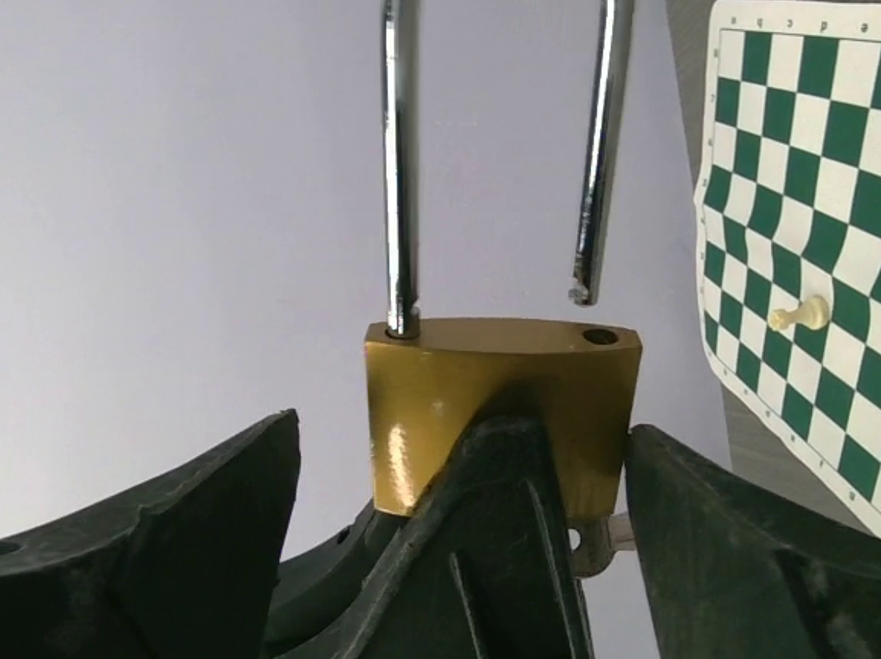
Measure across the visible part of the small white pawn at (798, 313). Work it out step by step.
Real span ≈ 4.1 cm
Edges: (771, 313), (829, 313)
Span in pixels = 829 - 771 = 58 px
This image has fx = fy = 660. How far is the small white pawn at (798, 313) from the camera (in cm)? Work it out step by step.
Depth = focal length * real span / span in pixels = 660 * 4.1 / 58 = 46.7 cm
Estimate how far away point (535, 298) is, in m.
0.709
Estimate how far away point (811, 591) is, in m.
0.068
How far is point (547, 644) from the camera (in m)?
0.150
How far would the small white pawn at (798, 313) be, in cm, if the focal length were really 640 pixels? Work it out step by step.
Depth = focal length * real span / span in pixels = 640 * 4.1 / 58 = 45.2 cm
